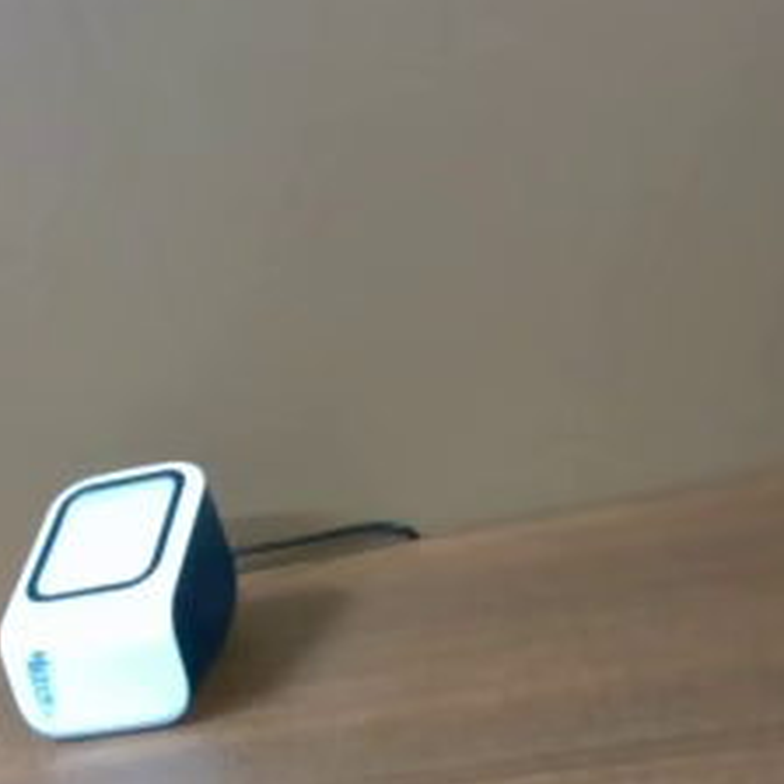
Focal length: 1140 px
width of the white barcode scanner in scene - 5 in.
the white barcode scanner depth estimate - 20 in.
